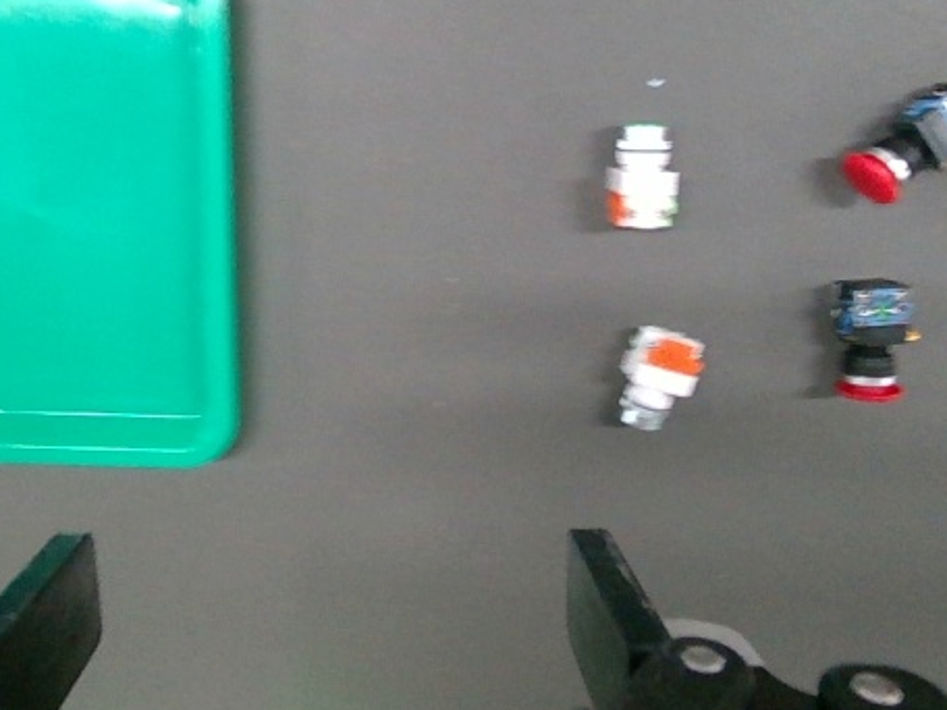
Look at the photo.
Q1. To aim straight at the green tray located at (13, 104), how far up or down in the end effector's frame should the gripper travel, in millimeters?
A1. up by 142 mm

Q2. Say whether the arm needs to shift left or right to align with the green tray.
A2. left

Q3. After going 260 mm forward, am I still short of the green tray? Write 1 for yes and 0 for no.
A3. 1

